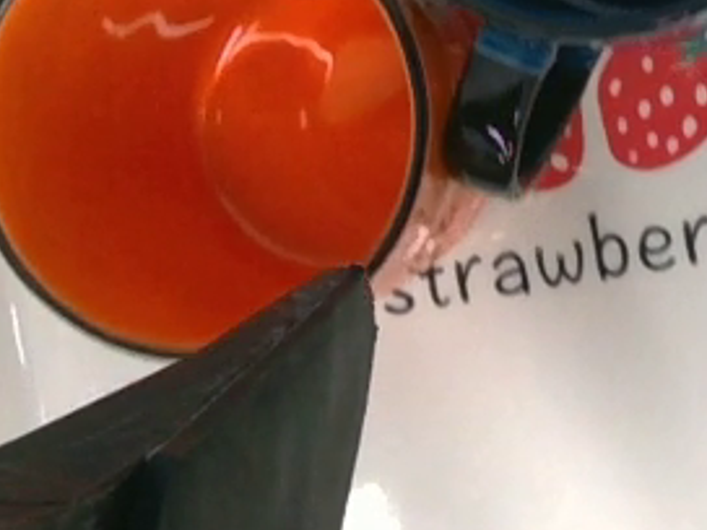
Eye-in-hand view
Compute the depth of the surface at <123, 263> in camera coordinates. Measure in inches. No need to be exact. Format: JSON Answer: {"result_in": 10}
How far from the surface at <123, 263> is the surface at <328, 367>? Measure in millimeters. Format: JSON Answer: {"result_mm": 126}
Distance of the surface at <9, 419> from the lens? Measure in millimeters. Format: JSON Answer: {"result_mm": 331}
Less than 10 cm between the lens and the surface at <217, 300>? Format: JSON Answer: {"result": false}
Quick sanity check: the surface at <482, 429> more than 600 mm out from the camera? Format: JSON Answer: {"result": false}
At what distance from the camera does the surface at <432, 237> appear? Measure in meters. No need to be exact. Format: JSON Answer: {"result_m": 0.24}
